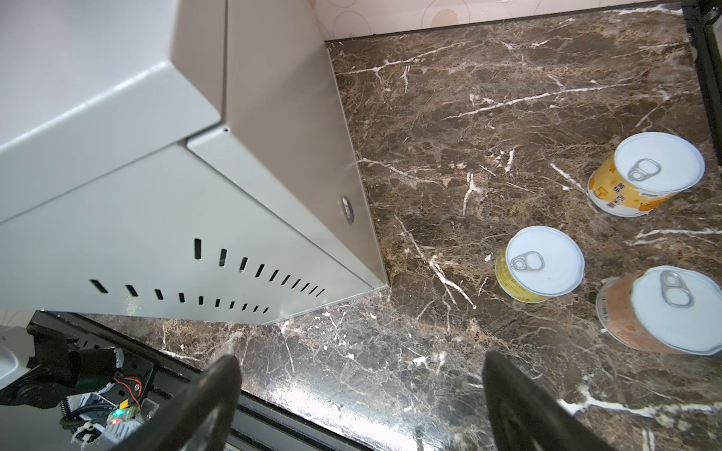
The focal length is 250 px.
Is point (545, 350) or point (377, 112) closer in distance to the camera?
point (545, 350)

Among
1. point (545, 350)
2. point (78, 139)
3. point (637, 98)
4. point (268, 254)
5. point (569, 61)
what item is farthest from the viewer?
point (569, 61)

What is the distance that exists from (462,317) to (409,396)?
11.7 centimetres

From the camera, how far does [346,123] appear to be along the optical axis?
1.628 ft

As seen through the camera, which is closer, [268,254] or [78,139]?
[78,139]

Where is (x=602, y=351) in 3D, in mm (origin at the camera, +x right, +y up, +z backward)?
(276, -137, -288)

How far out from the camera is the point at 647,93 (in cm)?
37.5

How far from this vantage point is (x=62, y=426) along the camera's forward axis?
1.387 ft

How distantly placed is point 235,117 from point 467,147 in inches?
16.14

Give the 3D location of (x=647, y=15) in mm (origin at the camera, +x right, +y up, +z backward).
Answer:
(477, 325, -420)

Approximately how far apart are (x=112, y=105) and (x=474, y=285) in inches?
14.74

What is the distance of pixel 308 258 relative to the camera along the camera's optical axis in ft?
0.664

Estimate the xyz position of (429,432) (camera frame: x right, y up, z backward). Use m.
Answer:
(0.083, -0.236, -0.305)

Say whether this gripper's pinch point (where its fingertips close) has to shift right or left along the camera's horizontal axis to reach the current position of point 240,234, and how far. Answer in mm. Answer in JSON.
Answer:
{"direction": "left", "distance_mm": 68}

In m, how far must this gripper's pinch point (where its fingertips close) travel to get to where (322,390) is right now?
0.312

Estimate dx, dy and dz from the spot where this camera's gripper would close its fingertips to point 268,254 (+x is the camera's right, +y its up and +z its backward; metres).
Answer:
(-0.063, 0.030, -0.083)

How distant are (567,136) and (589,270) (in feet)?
0.632

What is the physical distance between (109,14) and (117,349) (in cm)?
57.7

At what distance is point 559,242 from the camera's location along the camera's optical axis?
28.4 centimetres

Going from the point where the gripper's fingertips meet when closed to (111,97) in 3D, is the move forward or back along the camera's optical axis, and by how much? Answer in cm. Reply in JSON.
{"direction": "back", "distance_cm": 2.6}

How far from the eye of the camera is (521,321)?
0.319 meters

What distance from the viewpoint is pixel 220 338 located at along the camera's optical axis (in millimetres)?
423

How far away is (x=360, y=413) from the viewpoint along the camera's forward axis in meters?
0.330

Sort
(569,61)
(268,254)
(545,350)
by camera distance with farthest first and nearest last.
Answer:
(569,61)
(545,350)
(268,254)

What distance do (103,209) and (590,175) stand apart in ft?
1.648

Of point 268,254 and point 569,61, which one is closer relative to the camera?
point 268,254

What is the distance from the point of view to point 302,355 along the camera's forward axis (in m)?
0.376
